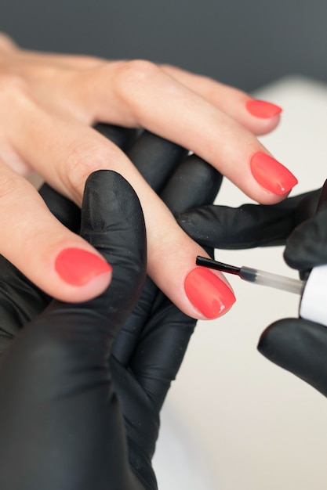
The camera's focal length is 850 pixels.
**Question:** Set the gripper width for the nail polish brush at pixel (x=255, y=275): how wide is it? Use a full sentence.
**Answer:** The width of the nail polish brush at pixel (x=255, y=275) is 0.4 cm.

